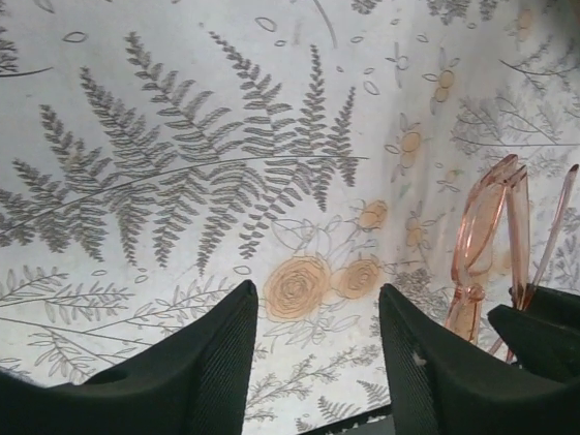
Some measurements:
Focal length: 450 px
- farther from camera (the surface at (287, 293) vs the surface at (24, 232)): The surface at (287, 293)
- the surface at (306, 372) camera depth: 26.6 cm
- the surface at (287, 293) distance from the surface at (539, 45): 20.3 cm
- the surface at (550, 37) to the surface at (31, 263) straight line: 28.9 cm
